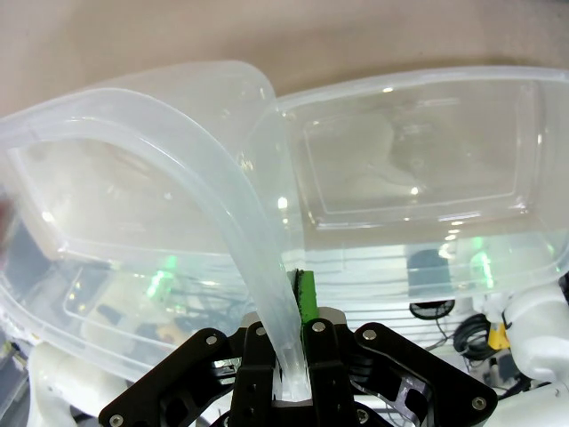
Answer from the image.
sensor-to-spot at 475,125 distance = 28 centimetres
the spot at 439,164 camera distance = 31 centimetres
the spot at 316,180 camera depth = 36 centimetres
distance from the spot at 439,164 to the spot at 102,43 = 41 centimetres
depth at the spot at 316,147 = 33 centimetres
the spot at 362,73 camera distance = 28 centimetres
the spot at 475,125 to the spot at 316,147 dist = 17 centimetres
